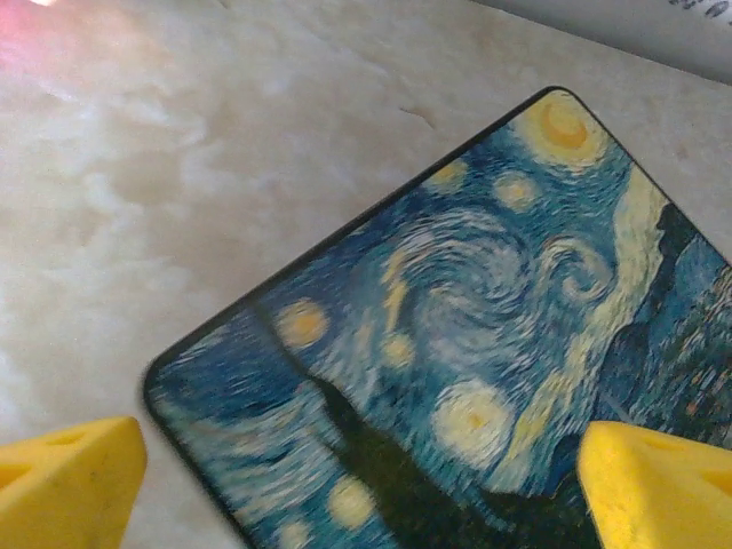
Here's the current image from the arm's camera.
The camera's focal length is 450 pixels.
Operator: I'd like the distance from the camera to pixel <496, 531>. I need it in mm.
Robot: 164 mm.
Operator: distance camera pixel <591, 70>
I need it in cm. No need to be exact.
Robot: Depth: 36 cm.
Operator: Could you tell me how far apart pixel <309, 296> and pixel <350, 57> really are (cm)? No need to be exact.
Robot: Estimated: 21 cm.
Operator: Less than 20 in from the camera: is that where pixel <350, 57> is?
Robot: Yes
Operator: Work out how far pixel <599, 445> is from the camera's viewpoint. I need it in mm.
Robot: About 87 mm from the camera.
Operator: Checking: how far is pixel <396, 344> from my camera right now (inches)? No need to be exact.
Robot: 7 in or so.
